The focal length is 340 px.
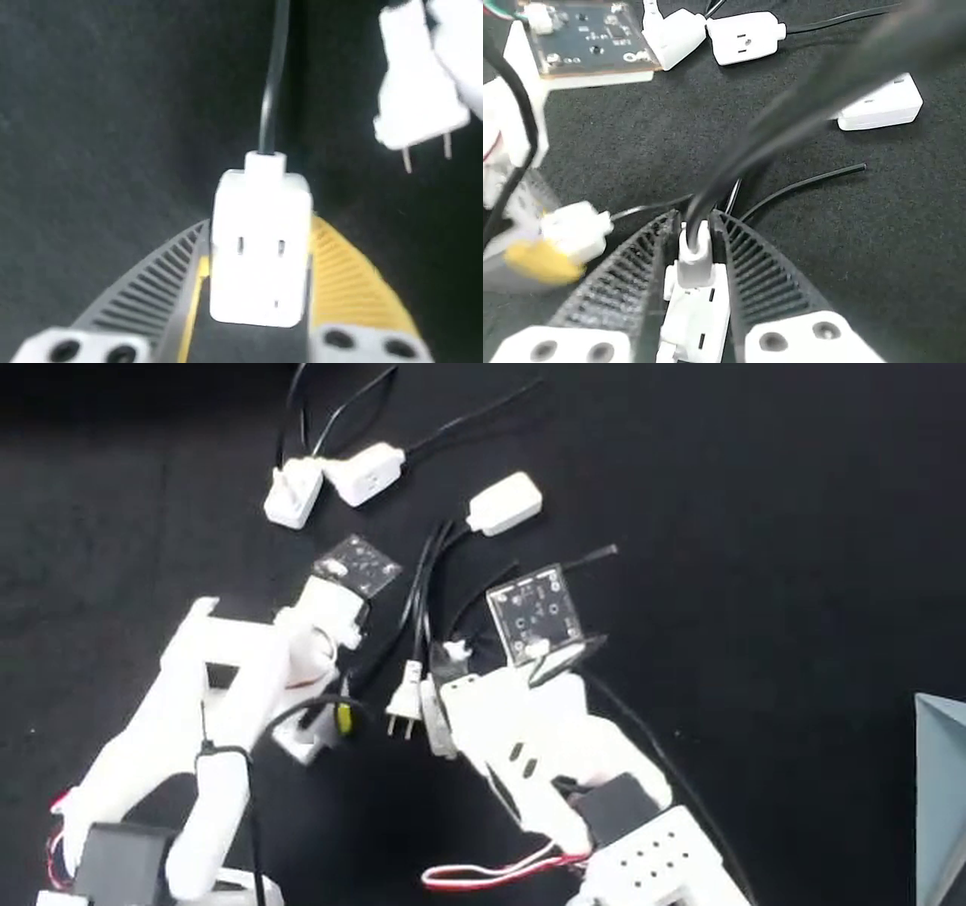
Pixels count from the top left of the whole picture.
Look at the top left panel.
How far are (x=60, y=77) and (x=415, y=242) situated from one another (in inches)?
5.53

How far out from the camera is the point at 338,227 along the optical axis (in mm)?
132

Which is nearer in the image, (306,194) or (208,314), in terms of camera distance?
(306,194)

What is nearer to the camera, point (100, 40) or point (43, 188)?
point (100, 40)

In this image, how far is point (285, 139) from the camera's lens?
11.9 cm

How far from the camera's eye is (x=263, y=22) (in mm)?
105

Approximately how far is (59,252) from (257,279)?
0.084 m

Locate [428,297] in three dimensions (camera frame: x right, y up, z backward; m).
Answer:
(0.077, -0.048, -0.145)

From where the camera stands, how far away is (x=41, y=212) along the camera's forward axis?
0.132 meters

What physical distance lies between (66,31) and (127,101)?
2.8cm

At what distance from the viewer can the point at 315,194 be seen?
12.7cm

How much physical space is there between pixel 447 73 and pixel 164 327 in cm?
9.9

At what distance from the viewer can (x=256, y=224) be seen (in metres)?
0.101

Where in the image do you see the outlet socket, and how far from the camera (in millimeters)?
[260, 250], 104 millimeters

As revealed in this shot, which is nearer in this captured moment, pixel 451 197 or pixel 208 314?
pixel 451 197

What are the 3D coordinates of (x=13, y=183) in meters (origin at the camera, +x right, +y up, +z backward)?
(-0.085, -0.001, -0.127)

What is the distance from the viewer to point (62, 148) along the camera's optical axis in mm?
121

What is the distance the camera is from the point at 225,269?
0.106 m
